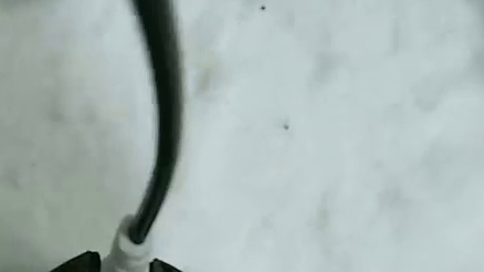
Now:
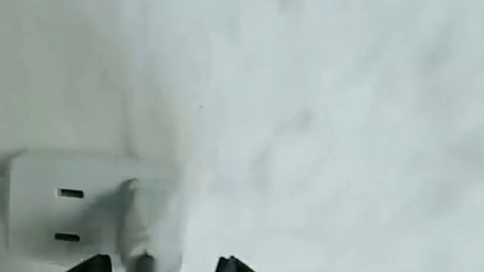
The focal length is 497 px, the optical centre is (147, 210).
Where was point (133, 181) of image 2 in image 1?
out of view
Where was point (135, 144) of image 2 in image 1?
out of view
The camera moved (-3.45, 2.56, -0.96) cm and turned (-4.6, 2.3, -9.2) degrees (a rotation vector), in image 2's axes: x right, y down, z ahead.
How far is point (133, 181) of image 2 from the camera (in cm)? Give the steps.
In image 1: out of view, so can't triangulate
Estimated depth ~ 14.5 cm
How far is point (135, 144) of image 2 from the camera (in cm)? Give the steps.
In image 1: out of view, so can't triangulate
Estimated depth ~ 14.8 cm
